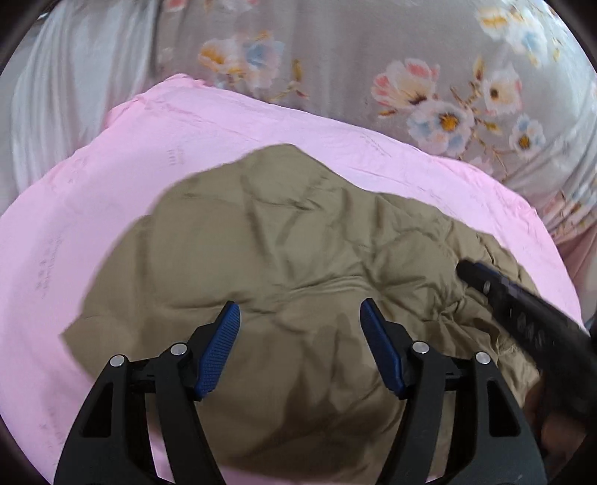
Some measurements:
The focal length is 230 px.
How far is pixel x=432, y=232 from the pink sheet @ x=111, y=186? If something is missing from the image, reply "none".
437 millimeters

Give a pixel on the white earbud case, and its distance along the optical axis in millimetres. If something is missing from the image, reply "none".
none

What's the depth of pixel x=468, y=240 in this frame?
217 millimeters

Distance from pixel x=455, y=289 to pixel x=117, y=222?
375 millimeters

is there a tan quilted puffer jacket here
yep

